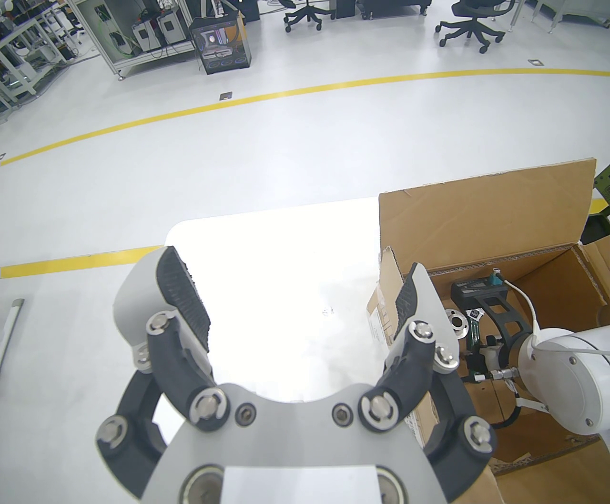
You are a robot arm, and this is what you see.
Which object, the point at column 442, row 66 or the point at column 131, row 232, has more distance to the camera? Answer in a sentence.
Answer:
The point at column 442, row 66 is the farther one.
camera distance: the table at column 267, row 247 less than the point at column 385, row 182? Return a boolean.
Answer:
true
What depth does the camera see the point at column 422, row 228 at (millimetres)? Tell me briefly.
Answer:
Depth: 299 mm.
